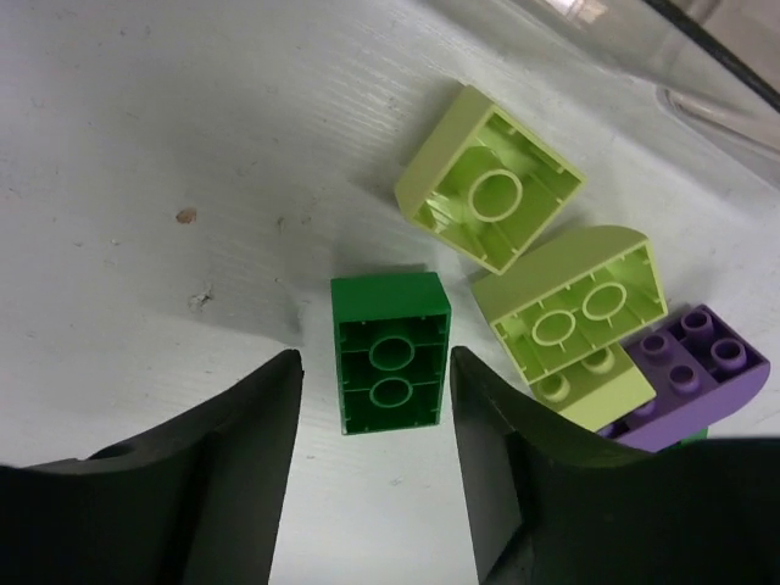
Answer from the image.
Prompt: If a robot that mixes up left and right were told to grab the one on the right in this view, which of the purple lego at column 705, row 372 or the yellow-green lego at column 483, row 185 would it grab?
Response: The yellow-green lego

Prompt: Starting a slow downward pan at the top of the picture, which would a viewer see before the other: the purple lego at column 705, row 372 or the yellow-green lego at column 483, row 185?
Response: The yellow-green lego

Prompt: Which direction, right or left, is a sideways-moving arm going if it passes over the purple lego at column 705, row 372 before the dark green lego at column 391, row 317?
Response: Left

